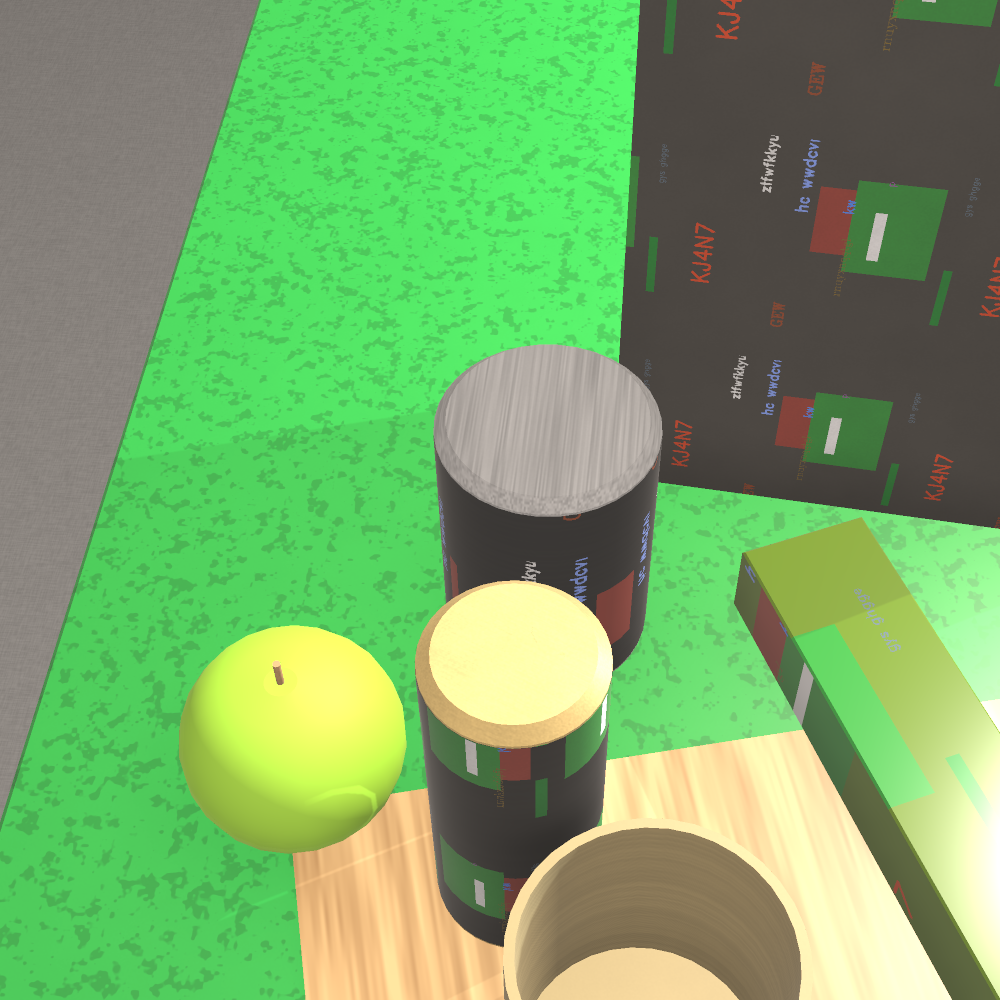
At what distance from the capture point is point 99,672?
0.575 m

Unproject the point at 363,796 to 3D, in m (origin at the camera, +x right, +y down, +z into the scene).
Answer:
(-0.043, 0.093, 0.492)

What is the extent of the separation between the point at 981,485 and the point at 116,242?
1416mm

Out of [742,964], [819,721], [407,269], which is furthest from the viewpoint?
[407,269]

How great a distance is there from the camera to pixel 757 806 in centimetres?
53.4

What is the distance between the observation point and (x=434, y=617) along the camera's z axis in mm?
427

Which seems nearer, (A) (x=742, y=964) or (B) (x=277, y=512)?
(A) (x=742, y=964)

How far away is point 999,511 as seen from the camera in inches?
23.67

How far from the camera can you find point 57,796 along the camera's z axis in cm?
54.3

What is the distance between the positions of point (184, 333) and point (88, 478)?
3.132 ft

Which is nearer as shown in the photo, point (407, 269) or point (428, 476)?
point (428, 476)

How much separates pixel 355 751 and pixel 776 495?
0.718 ft

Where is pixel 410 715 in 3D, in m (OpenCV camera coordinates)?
(-0.032, 0.077, 0.561)

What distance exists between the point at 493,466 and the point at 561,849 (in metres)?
0.123

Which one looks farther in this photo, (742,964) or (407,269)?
(407,269)

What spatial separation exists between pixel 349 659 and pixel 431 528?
0.123 metres

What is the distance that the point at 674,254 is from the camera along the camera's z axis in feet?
1.751

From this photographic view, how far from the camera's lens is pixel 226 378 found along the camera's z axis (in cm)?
66.9

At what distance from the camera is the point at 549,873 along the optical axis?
1.412 ft

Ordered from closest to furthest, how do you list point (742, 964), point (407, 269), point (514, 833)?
point (514, 833), point (742, 964), point (407, 269)

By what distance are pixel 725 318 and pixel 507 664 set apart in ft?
0.630

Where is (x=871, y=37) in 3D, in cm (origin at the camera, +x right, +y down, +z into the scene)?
(10.8, -13.5, 45.6)

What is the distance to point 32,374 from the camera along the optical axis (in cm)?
169.2
